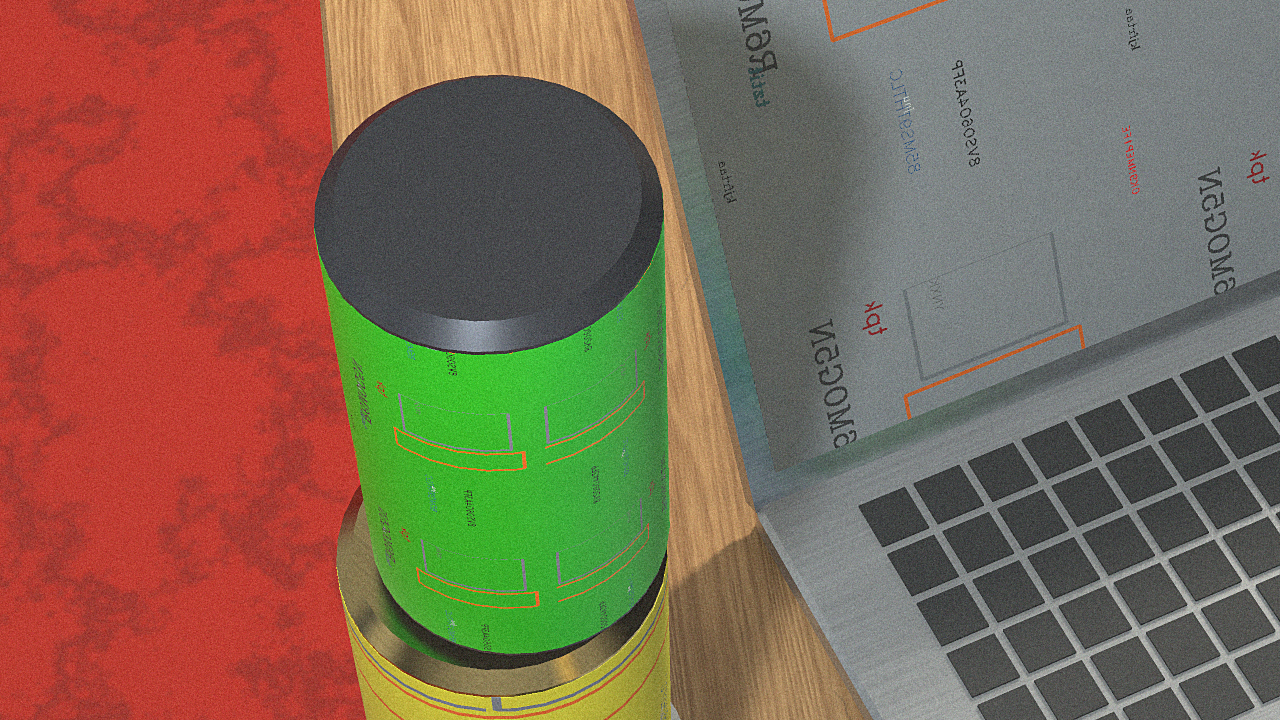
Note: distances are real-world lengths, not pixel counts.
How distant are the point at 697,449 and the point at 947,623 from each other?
0.104 metres

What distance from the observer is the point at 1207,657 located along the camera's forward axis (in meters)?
0.853

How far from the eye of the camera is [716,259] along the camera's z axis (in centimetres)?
84.7

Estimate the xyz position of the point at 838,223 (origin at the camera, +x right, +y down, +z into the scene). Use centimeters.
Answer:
(5.9, -4.1, 85.7)

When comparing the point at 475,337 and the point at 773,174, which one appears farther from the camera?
the point at 773,174

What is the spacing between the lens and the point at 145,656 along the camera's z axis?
5.538ft

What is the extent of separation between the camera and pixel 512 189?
1.775 feet

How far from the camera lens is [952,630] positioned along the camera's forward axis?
0.859 meters

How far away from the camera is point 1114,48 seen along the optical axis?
0.869m

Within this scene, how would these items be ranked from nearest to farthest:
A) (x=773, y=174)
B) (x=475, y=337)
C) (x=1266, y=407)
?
1. (x=475, y=337)
2. (x=773, y=174)
3. (x=1266, y=407)

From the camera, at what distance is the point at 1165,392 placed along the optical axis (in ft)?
2.975

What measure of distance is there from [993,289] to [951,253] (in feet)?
0.068

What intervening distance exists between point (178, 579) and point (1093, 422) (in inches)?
36.35

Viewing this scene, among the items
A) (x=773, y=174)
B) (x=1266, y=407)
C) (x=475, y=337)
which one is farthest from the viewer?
(x=1266, y=407)

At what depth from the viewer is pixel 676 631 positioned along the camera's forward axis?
87.7 cm

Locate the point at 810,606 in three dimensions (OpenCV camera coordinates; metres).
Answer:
(0.051, 0.074, 0.868)

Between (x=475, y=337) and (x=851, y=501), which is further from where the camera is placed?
(x=851, y=501)

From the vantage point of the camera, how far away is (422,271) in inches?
20.89

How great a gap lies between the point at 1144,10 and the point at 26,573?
102.6 cm

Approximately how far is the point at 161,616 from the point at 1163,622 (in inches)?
37.50

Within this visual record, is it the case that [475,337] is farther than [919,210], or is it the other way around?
[919,210]

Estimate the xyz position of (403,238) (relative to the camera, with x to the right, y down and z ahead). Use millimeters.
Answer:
(-44, -23, 535)

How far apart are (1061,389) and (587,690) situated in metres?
0.319
